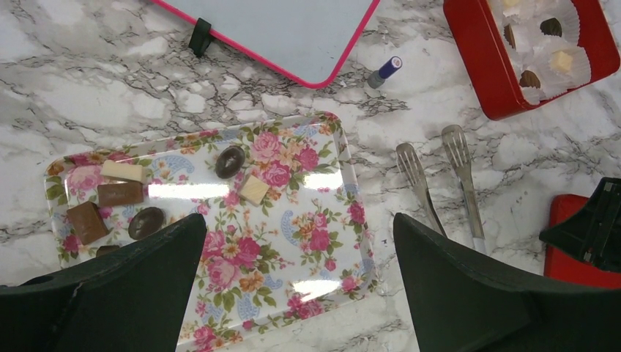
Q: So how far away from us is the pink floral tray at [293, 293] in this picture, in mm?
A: roughly 345mm
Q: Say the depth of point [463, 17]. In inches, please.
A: roughly 15.8in
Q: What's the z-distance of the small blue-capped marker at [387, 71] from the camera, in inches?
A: roughly 13.9in
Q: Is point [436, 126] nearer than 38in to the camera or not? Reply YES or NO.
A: YES
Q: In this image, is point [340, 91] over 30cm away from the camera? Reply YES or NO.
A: YES
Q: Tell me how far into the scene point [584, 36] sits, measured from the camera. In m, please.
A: roughly 0.447m
